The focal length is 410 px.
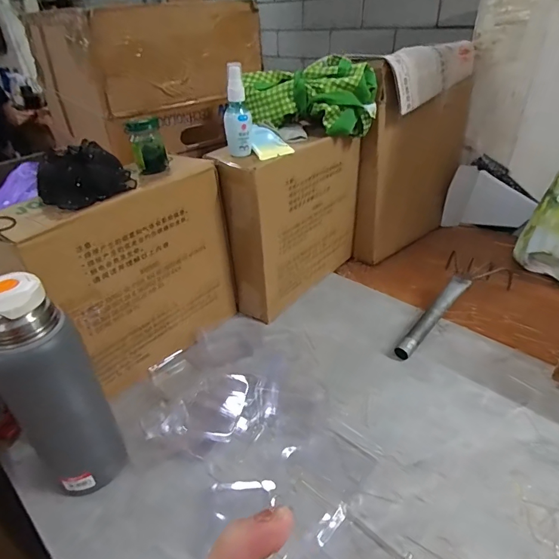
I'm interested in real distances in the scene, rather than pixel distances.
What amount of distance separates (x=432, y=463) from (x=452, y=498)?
0.043m

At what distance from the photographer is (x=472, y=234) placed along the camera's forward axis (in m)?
0.943

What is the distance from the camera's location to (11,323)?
0.346 m

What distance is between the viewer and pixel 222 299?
682mm

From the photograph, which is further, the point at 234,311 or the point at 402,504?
the point at 234,311

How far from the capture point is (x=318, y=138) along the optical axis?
665mm

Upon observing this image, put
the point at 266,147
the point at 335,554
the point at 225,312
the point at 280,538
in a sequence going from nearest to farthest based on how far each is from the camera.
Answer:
the point at 280,538, the point at 335,554, the point at 266,147, the point at 225,312

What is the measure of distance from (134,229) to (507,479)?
53.1cm

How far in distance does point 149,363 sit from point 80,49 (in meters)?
0.521

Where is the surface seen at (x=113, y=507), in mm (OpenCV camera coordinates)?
(-182, 251, 450)

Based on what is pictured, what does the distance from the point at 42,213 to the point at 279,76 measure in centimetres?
43.9

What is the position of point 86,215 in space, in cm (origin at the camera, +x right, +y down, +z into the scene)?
(-22.1, -7.3, 46.8)

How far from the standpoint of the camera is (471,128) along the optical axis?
3.179ft

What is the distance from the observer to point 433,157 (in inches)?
33.68

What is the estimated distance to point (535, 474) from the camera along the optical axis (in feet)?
1.526

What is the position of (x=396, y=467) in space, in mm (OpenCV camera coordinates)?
(137, 220, 480)

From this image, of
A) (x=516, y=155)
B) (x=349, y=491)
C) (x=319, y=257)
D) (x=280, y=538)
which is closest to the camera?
(x=280, y=538)

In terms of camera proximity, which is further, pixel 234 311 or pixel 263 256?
pixel 234 311

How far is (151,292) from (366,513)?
0.384m

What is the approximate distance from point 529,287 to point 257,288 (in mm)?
526

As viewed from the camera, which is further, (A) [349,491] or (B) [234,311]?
(B) [234,311]

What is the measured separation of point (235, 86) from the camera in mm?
557

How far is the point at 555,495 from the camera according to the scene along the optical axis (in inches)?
17.54
